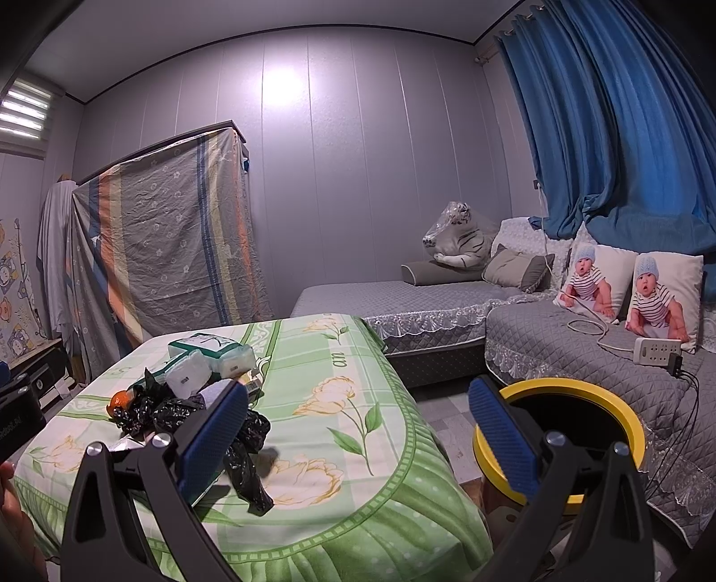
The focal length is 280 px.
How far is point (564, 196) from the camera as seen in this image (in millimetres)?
1380

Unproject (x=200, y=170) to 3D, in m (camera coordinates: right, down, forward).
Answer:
(-0.941, -0.800, 1.307)

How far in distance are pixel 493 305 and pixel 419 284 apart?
2.308 ft

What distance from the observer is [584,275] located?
0.977 m

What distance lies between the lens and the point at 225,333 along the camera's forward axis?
0.735 m

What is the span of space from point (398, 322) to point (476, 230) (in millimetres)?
1263

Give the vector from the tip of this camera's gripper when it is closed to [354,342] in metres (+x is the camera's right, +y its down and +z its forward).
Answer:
(-0.009, 0.045, 0.462)

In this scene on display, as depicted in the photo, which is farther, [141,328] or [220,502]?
[141,328]

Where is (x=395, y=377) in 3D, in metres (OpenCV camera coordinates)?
(0.067, 0.130, 0.479)

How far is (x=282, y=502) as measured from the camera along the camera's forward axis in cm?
19.6

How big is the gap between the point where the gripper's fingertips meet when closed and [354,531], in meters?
0.153

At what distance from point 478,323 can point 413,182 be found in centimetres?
136.9

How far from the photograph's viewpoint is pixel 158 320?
1.428 m

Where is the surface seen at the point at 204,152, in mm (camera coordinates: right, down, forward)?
(-927, -914, 1283)

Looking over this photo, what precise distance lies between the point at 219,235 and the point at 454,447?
1.600 metres

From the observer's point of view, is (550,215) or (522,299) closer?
(522,299)

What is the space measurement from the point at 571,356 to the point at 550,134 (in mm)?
1708

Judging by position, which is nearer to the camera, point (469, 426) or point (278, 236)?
point (469, 426)

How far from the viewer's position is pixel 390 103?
1.864m

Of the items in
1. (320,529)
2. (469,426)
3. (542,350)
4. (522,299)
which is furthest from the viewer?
(522,299)

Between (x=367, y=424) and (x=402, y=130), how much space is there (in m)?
2.305

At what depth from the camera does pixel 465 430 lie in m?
1.008

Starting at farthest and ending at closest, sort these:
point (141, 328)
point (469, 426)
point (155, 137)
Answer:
1. point (155, 137)
2. point (141, 328)
3. point (469, 426)

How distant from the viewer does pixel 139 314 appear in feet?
4.580

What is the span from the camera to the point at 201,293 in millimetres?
1460

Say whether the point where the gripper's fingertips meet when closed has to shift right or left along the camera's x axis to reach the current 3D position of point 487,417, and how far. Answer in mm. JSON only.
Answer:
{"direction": "right", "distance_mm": 49}

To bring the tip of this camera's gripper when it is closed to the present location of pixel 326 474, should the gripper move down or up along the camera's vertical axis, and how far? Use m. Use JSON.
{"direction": "down", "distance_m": 0.131}
